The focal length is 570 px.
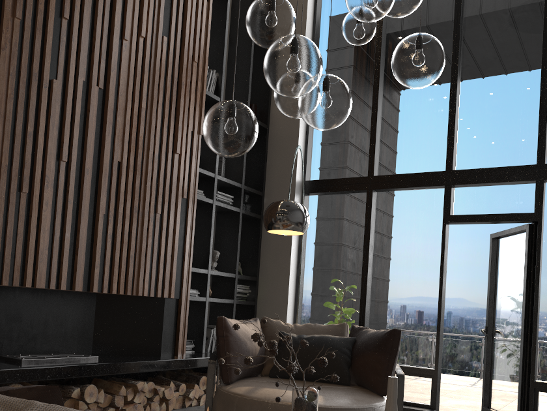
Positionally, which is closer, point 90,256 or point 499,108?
point 90,256

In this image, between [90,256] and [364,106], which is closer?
[90,256]

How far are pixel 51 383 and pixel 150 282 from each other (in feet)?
3.85

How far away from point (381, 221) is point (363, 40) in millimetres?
3744

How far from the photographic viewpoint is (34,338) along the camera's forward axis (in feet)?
14.6

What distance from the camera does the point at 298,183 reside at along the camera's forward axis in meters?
6.83

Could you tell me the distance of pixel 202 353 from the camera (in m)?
5.78

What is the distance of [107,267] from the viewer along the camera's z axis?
15.0ft

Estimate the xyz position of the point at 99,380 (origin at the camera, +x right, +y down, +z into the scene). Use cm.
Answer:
(-143, 143, 453)

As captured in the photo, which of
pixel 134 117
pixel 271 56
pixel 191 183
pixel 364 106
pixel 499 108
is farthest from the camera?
pixel 364 106

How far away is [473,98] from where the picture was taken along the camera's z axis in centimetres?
617

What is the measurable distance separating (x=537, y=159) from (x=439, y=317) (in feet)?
5.83

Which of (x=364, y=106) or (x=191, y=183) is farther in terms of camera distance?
(x=364, y=106)

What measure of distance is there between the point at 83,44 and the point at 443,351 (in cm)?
825

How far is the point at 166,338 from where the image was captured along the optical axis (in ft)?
16.9

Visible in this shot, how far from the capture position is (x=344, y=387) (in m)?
4.21

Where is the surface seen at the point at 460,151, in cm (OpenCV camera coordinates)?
(194, -55, 613)

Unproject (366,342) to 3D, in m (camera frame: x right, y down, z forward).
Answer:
(0.72, 1.06, 4.35)

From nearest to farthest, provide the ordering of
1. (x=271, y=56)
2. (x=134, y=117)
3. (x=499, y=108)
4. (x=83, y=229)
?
(x=271, y=56)
(x=83, y=229)
(x=134, y=117)
(x=499, y=108)

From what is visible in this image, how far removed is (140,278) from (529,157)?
3919mm

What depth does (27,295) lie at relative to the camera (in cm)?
444

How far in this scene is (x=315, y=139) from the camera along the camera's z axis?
706 cm

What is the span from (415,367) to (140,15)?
4247mm
